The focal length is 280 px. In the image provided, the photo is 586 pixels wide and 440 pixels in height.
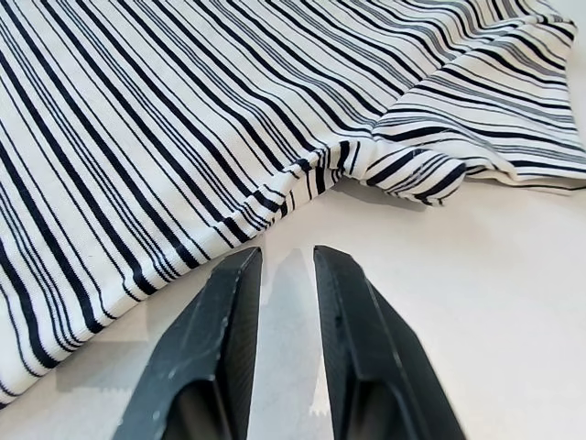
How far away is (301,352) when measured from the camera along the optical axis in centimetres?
10.7

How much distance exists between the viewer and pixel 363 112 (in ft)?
0.494

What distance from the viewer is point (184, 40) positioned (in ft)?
0.547

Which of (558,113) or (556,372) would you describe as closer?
(556,372)

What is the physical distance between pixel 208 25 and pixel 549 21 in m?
0.217

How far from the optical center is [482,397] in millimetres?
104

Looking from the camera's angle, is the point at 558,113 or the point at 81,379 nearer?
the point at 81,379

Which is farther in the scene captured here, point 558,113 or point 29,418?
point 558,113

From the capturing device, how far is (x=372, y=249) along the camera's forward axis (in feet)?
0.413

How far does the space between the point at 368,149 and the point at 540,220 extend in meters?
0.092

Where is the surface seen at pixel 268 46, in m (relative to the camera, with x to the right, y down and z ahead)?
(-0.014, -0.115, 0.168)

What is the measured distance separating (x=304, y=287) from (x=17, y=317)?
114mm

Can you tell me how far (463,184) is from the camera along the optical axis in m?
0.139

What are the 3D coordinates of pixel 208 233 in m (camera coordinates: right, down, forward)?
(-0.036, -0.001, 0.121)

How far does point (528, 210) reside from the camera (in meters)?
0.134

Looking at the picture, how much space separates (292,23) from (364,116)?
0.085m

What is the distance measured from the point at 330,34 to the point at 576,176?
15.6 cm

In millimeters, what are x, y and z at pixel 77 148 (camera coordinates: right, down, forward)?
(-104, -43, 135)

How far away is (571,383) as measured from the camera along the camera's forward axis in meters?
0.107

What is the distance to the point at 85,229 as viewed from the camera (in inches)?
4.77

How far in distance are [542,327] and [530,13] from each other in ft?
0.704
